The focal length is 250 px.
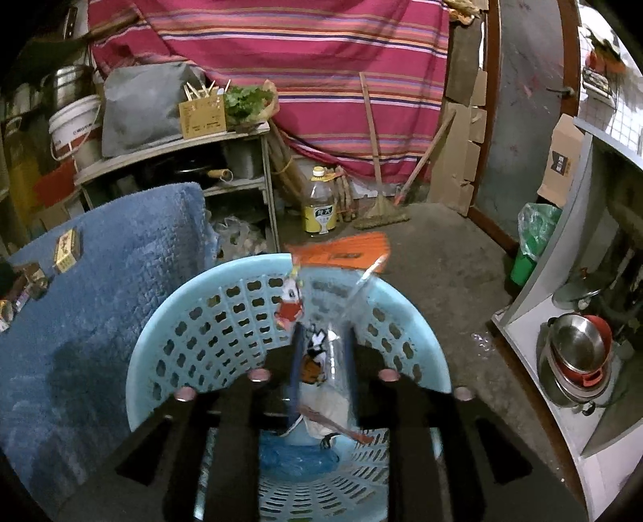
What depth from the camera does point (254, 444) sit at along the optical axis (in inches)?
1.84

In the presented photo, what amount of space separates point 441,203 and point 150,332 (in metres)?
1.69

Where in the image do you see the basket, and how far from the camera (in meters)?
(193,321), 0.217 meters

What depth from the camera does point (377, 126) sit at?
114.1 centimetres

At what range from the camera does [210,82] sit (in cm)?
77.4

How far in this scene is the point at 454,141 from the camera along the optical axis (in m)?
1.22

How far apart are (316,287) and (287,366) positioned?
0.04 meters

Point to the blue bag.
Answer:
(293, 458)

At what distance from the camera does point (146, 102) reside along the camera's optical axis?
1.772 feet

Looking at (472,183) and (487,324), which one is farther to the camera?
(472,183)

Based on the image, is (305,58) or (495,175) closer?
(305,58)

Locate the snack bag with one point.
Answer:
[321,349]

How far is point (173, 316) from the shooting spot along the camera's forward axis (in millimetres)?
194

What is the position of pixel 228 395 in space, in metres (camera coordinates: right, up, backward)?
(-0.029, -0.040, -0.064)

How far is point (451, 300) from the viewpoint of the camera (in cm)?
86.9

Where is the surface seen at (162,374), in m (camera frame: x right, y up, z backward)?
(-0.143, -0.099, -0.170)

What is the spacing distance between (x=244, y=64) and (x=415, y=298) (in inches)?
48.22

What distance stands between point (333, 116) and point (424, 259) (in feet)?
2.70

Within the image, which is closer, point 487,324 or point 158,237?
point 158,237

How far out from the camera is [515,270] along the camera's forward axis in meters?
0.73
